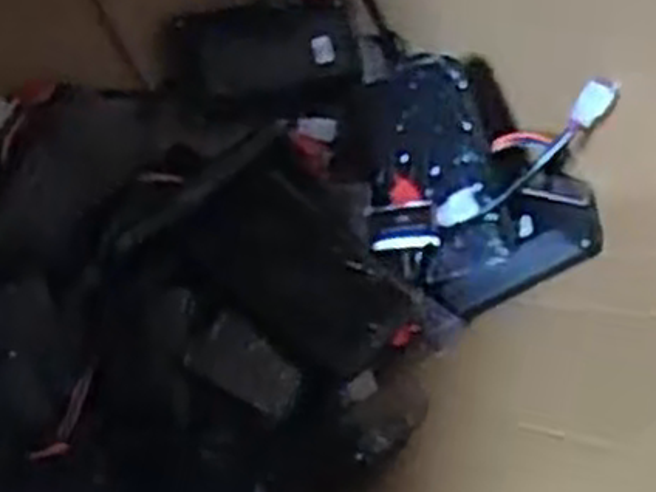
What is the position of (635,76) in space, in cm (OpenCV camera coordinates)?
(29.6, -16.3, 111.4)

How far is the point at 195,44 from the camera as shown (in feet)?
3.066

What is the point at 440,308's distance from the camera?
86.3cm

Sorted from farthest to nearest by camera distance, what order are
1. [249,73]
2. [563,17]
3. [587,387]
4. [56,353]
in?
[563,17], [249,73], [56,353], [587,387]

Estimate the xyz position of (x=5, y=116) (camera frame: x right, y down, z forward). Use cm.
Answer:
(-23.8, -9.5, 84.5)

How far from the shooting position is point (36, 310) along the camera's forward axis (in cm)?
83.9

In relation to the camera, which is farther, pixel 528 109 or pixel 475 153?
pixel 528 109

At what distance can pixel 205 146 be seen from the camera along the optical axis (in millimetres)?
943

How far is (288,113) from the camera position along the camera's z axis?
0.957 m

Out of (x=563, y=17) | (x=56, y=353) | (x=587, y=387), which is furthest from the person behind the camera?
(x=563, y=17)

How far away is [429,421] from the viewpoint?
0.786 m

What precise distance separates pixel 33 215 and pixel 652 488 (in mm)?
486

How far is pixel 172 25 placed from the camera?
0.927 m

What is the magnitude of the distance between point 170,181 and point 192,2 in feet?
0.920

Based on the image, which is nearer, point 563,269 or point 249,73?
point 563,269

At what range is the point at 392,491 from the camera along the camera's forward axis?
0.740 m

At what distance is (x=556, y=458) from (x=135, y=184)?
0.385m

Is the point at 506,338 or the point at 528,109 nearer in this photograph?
the point at 506,338

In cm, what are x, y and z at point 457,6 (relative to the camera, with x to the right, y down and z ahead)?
(12.0, -22.2, 106.7)

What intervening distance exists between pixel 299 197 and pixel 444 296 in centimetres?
13.3

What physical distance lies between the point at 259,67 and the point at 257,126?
1.93 inches

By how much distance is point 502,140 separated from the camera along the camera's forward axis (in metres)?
0.892

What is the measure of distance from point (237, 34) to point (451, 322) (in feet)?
0.975
